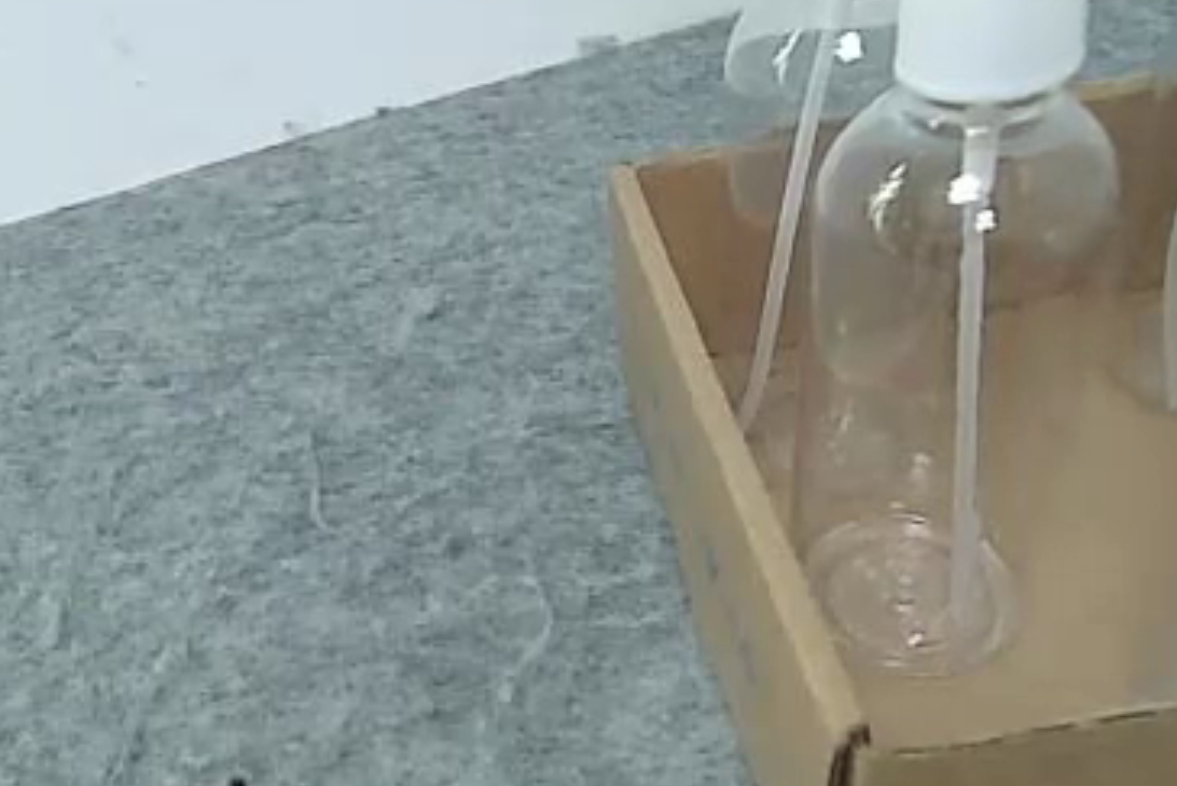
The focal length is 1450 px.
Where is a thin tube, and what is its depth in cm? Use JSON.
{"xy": [835, 8], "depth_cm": 23.3}
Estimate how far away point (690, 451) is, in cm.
24.8
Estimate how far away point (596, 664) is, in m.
0.269
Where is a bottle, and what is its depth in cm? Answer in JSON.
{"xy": [971, 182], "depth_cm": 19.8}
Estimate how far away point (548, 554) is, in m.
0.293
